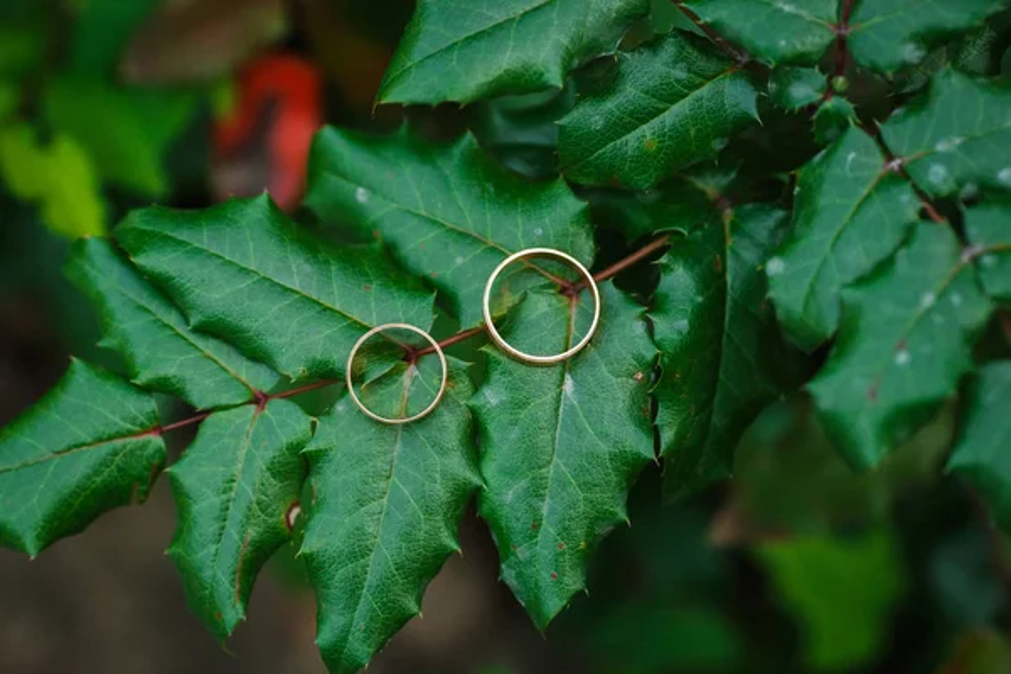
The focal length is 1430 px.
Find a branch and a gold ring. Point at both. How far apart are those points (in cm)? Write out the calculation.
Branch: at (447, 341), depth ≈ 25.7 cm
Gold ring: at (516, 351), depth ≈ 25.0 cm
Gap in the image plane ≈ 1.2 cm
Depth gap = 25.7 - 25.0 = 0.7 cm
Distance = √(gap in the image plane² + depth gap²) = √(1.2² + 0.7²) = 1.4 cm
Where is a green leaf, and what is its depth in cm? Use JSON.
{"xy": [561, 442], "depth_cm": 24.9}
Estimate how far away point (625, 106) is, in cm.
25.1
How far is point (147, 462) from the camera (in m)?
0.263
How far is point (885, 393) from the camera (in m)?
0.223
